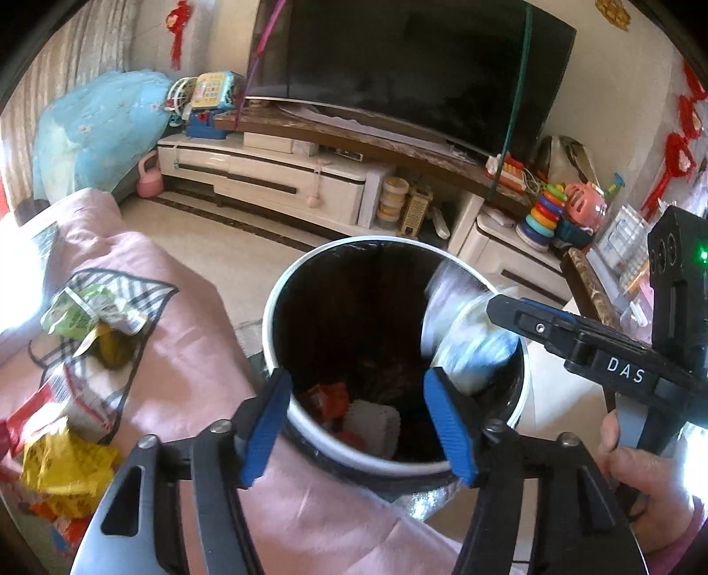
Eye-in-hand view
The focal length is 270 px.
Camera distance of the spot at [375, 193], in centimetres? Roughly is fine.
83 centimetres
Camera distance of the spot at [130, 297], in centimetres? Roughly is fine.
16 centimetres
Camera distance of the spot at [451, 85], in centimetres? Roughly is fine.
65 centimetres
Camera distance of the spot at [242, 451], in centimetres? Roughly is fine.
6 centimetres
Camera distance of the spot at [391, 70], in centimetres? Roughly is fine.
67 centimetres
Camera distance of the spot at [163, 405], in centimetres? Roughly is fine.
12 centimetres
